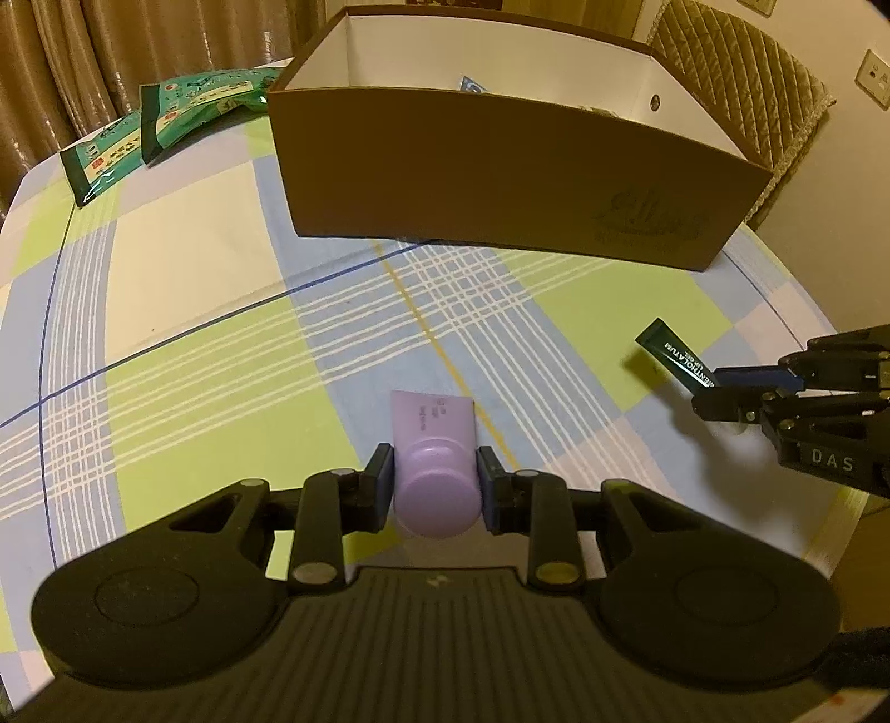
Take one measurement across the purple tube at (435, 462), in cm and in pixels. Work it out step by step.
Actual size ≈ 2.6 cm
Edge pixels: (395, 464), (475, 462)
Size in the image = √((475 − 395)² + (464 − 462)²) = 80 px
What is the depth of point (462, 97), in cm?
18.8
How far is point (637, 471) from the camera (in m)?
0.21
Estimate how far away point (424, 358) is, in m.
0.24
